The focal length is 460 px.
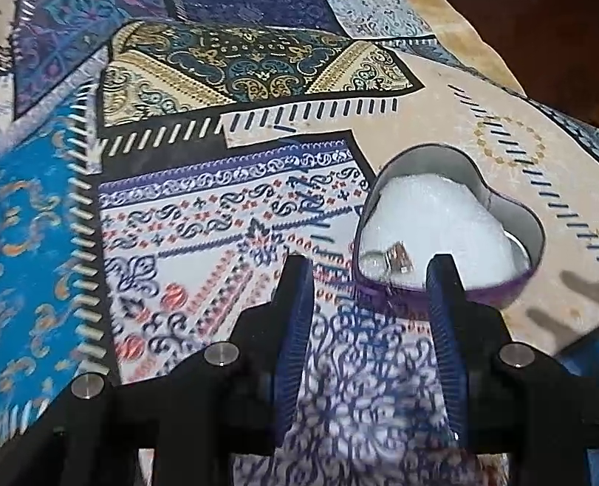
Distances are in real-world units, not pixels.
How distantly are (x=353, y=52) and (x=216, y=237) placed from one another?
0.660 feet

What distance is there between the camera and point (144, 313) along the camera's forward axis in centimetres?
22.3

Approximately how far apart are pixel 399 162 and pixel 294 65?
128 mm

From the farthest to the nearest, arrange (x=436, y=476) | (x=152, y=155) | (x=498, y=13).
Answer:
(x=498, y=13) → (x=152, y=155) → (x=436, y=476)

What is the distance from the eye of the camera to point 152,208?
10.20 inches

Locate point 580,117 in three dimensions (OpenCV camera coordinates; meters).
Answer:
(0.906, -0.382, 1.228)

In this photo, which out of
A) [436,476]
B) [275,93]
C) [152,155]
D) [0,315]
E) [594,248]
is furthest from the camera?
[275,93]

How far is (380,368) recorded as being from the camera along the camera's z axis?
21.5cm

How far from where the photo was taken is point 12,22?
0.381 metres

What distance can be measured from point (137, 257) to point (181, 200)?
0.044 meters

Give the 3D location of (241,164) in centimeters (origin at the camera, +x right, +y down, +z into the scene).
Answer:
(-3.7, -4.8, 27.8)

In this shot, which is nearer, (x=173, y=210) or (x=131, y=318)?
(x=131, y=318)

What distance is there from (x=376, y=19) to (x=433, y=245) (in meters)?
0.435

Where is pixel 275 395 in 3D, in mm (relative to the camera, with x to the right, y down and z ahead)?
(-5, 29, 81)

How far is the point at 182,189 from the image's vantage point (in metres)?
0.266

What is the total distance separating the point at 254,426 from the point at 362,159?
0.237 meters

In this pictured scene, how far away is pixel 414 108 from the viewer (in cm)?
31.7

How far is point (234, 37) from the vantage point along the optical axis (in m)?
0.329

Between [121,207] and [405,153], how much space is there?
0.559ft

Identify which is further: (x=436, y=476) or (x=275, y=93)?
(x=275, y=93)

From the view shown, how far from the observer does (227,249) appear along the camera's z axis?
252mm

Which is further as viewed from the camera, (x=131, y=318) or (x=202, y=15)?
(x=202, y=15)

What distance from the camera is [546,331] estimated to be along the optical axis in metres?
0.212
